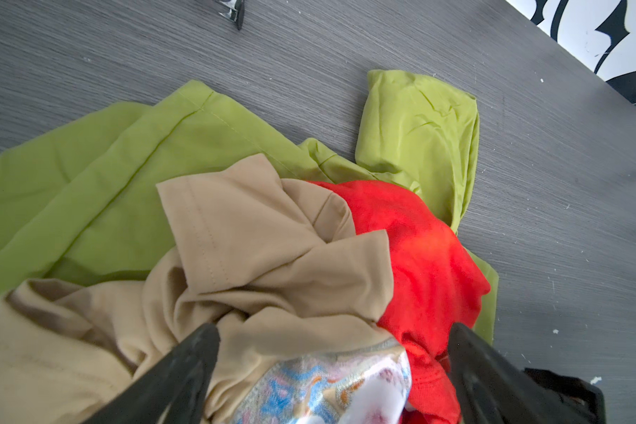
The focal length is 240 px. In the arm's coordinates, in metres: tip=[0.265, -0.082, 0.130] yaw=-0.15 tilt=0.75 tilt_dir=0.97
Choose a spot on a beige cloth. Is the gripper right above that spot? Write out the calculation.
Beige cloth: at (270, 268)
Going straight down, the gripper lands at: (274, 294)
Gap right in the picture: about -0.018 m
Gap up in the picture: about 0.025 m
Picture right, in the arm's axes = (cos(yaw), sin(yaw)) = (cos(-0.15), sin(-0.15)) = (0.989, -0.149)
Picture up, in the arm's axes = (-sin(yaw), cos(yaw)) = (0.149, 0.989)
Move = gap right * picture right + gap up * picture up = -0.018 * (0.989, -0.149) + 0.025 * (0.149, 0.989) = (-0.014, 0.027) m
Goal = tip + move = (0.265, -0.082) + (-0.014, 0.027) = (0.251, -0.055) m
Length of the move = sqrt((-0.014)^2 + 0.027^2) = 0.030 m
Lined up (within 0.02 m)? 0.030 >= 0.02, so no
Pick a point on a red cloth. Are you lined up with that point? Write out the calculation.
Red cloth: at (442, 285)
Going straight down, the gripper lands at: (274, 294)
Gap right in the picture: about 0.115 m
Gap up in the picture: about 0.009 m
Picture right, in the arm's axes = (cos(yaw), sin(yaw)) = (cos(-0.15), sin(-0.15)) = (0.989, -0.149)
Picture up, in the arm's axes = (-sin(yaw), cos(yaw)) = (0.149, 0.989)
Move = gap right * picture right + gap up * picture up = 0.115 * (0.989, -0.149) + 0.009 * (0.149, 0.989) = (0.115, -0.008) m
Goal = tip + move = (0.265, -0.082) + (0.115, -0.008) = (0.380, -0.090) m
Length of the move = sqrt(0.115^2 + (-0.008)^2) = 0.115 m
Lined up (within 0.02 m)? 0.115 >= 0.02, so no
